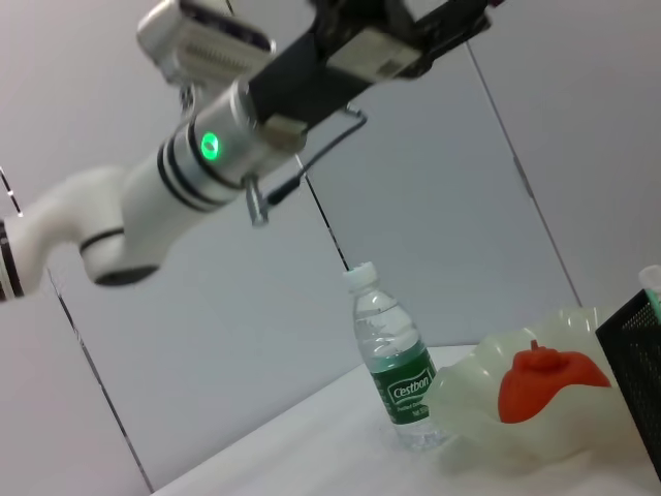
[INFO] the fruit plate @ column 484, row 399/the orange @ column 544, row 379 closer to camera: orange
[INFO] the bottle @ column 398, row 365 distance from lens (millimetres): 571
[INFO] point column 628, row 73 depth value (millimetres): 542
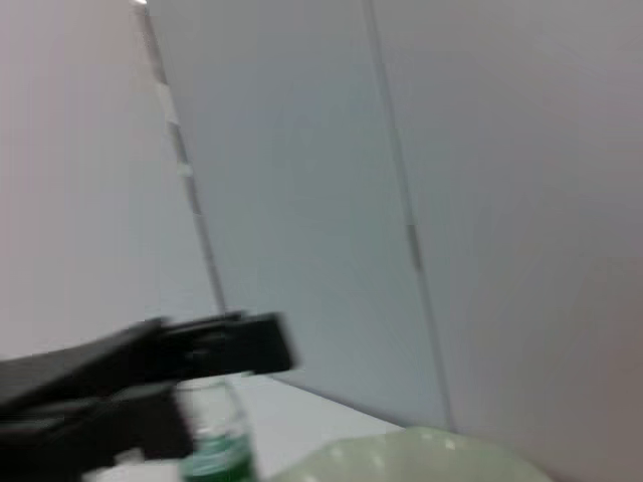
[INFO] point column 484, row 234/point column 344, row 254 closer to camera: point column 484, row 234
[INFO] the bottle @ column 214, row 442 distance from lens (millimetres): 437
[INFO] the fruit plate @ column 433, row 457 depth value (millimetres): 464
